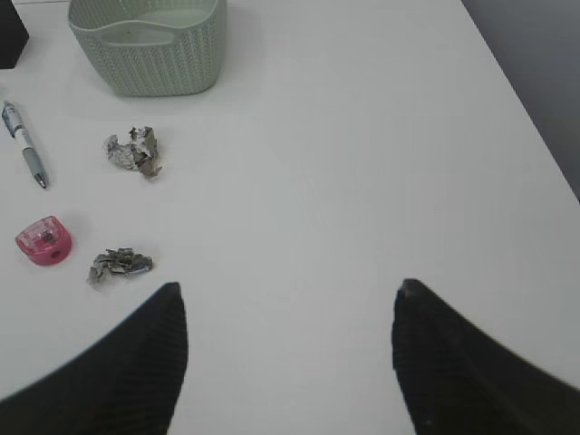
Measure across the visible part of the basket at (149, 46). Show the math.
Real span ≈ 14.4 cm
Edges: (82, 48), (224, 48)
Span in pixels = 224 - 82 = 142 px
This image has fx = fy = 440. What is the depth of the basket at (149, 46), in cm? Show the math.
Depth = focal length × real span / span in pixels = 440 × 14.4 / 142 = 44.6 cm
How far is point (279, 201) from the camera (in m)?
0.419
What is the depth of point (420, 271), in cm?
37.4
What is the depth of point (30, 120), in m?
0.487
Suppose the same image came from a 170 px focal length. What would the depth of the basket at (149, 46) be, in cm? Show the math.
Depth = focal length × real span / span in pixels = 170 × 14.4 / 142 = 17.2 cm
